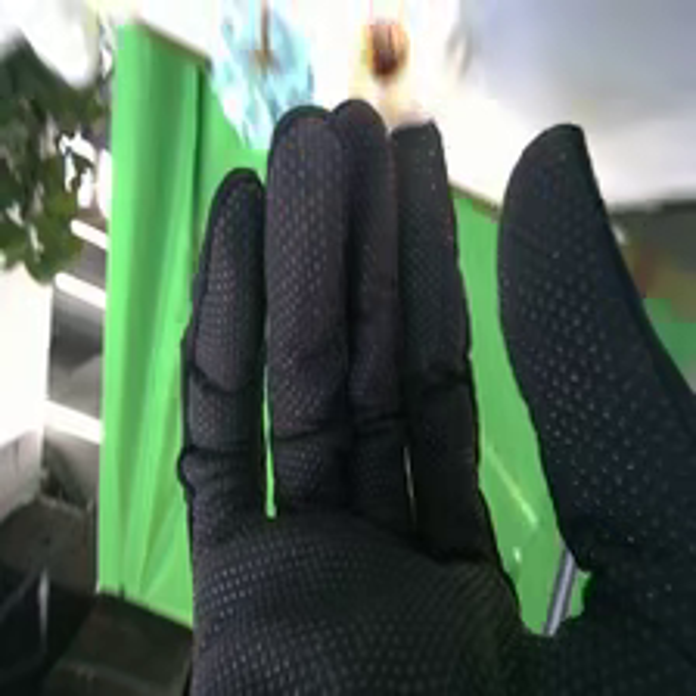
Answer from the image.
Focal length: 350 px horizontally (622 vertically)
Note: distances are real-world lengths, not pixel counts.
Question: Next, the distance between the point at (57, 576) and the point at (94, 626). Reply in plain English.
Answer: About 46 cm apart.

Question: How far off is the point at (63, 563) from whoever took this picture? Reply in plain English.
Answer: Looks like 249 cm.

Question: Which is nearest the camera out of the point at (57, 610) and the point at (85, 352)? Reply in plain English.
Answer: The closer one is the point at (57, 610).

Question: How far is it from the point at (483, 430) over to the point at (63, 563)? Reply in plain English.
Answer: approx 291 cm

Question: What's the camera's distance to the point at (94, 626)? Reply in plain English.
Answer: Somewhere near 222 cm.

